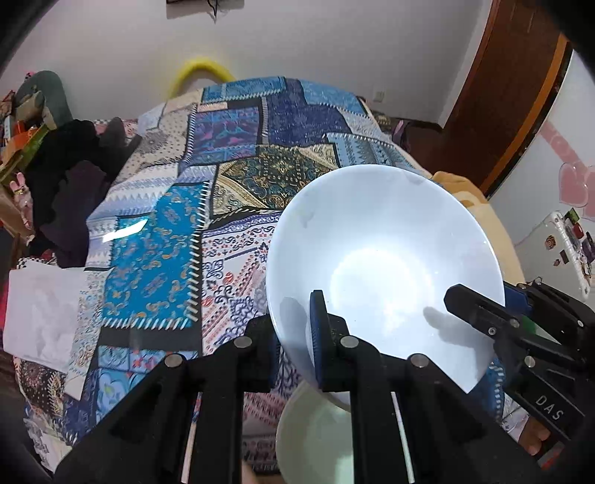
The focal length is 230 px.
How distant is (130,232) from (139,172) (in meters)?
0.134

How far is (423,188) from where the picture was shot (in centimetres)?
13.1

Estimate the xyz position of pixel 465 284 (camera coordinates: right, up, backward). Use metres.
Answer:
(0.110, -0.029, -0.119)

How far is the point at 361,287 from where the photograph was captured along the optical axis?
138mm

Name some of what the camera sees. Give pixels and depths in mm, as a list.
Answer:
- white bowl [383,268]: 143 mm
- patchwork bedspread [156,253]: 286 mm

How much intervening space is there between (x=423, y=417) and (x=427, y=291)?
11.0cm

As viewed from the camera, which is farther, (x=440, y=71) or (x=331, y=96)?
(x=440, y=71)

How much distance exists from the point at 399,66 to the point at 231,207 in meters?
1.733

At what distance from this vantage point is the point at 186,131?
0.491 m

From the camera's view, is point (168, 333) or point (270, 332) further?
point (168, 333)

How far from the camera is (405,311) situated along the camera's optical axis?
5.27 inches

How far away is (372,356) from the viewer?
0.220 feet

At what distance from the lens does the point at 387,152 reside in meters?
0.471

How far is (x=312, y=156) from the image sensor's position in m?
0.434

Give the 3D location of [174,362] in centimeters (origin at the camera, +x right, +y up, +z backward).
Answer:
(-4.4, -4.3, -6.3)

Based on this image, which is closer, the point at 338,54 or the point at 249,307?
the point at 249,307

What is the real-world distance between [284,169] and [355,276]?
0.938 feet

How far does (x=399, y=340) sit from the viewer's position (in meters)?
0.125
